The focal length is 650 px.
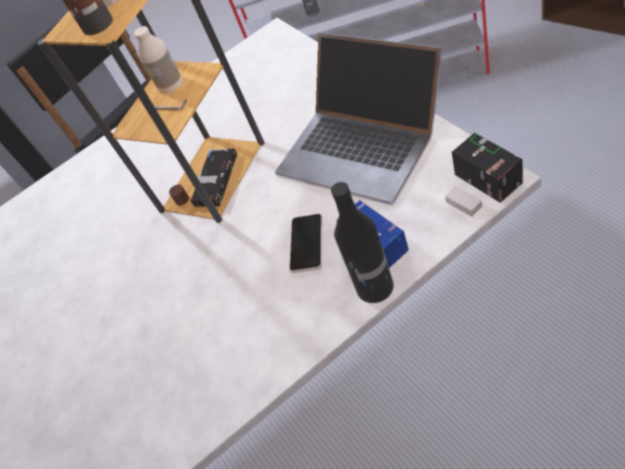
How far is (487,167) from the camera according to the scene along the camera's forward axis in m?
1.294

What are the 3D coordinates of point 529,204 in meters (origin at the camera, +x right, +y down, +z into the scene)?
(0.759, -0.105, 2.264)

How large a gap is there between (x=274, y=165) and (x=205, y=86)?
267 mm

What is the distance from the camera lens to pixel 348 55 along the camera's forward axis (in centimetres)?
152.3

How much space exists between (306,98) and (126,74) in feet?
2.017

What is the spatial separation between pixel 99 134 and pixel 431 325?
54.43 inches

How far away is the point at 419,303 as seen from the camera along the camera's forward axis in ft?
7.033

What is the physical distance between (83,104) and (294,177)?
484mm

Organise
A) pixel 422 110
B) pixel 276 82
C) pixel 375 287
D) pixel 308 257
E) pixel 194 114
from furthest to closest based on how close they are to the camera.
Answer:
pixel 276 82, pixel 194 114, pixel 422 110, pixel 308 257, pixel 375 287

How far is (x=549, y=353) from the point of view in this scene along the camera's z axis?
6.321 ft

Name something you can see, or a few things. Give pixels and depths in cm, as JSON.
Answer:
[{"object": "box", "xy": [215, 175], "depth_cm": 156.2}, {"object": "phone", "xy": [306, 243], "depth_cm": 138.7}, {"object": "bottle", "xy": [157, 61], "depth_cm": 136.2}]

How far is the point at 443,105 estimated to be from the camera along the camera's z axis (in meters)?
2.671

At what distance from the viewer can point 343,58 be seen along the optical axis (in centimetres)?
153.2

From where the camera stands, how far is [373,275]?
1.191 m

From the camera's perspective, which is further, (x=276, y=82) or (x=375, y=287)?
(x=276, y=82)

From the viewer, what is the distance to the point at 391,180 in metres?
1.426

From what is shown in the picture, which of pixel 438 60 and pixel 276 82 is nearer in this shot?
pixel 438 60

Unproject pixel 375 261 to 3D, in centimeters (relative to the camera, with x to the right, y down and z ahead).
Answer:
(11.3, 4.9, 116.6)
